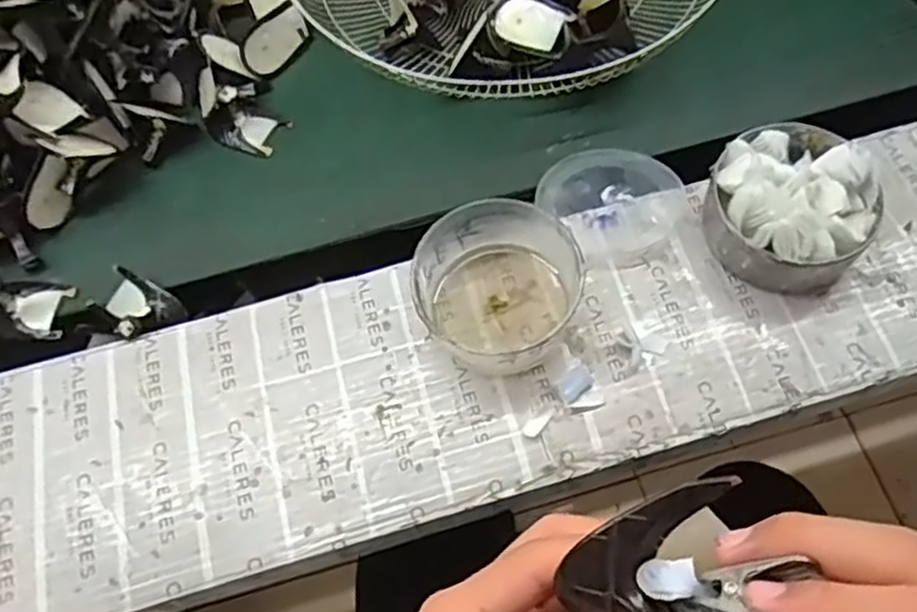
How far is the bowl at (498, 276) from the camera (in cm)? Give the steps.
Edge pixels: (497, 198), (498, 377)
True size ≈ 12.9 cm
Apparent size = sqrt((498 - 497)^2 + (377 - 198)^2) = 179 px
Focal length ≈ 740 px
Distance = focal length * true size / apparent size = 740 * 12.9 / 179 = 53.3 cm
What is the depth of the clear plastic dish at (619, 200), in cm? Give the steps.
Edge pixels: (534, 203), (686, 203)
True size ≈ 12.4 cm
Apparent size = 686 - 534 = 152 px
Distance = focal length * true size / apparent size = 740 * 12.4 / 152 = 60.4 cm
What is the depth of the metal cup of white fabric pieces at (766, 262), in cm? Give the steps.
Edge pixels: (701, 209), (883, 209)
True size ≈ 13.4 cm
Apparent size = 883 - 701 = 182 px
Distance = focal length * true size / apparent size = 740 * 13.4 / 182 = 54.5 cm
